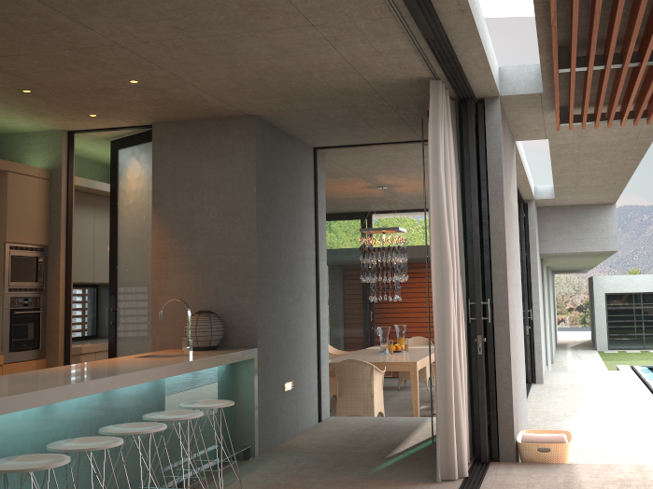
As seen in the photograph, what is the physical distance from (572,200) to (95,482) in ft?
38.3

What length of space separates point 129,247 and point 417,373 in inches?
164

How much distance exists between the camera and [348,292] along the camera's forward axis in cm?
1634

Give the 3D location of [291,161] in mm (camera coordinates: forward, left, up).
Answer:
(8263, 353, 829)

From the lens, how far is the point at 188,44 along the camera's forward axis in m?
5.26

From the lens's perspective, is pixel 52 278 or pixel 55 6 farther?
pixel 52 278

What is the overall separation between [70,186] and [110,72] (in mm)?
2326

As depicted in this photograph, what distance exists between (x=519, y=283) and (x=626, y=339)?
23.9 m

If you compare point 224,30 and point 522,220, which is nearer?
point 224,30

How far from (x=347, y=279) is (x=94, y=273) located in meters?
7.90

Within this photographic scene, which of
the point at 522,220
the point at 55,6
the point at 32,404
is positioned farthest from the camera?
the point at 522,220

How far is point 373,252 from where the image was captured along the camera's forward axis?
41.2ft

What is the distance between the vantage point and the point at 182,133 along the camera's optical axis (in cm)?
753

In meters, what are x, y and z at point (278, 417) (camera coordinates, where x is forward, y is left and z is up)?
(7.68, 0.43, -1.58)

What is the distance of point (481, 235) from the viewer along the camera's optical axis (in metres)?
7.03

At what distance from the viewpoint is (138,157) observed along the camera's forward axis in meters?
8.07

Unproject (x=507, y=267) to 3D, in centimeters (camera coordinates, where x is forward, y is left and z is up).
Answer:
(675, -149, -19)

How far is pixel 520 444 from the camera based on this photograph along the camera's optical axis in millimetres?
6588

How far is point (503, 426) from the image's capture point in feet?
21.7

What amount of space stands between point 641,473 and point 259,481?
2794mm

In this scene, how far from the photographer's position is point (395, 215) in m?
17.1

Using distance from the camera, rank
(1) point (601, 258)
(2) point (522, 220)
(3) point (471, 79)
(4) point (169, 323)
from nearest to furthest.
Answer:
(3) point (471, 79) < (4) point (169, 323) < (2) point (522, 220) < (1) point (601, 258)

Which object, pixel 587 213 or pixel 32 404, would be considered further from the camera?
pixel 587 213
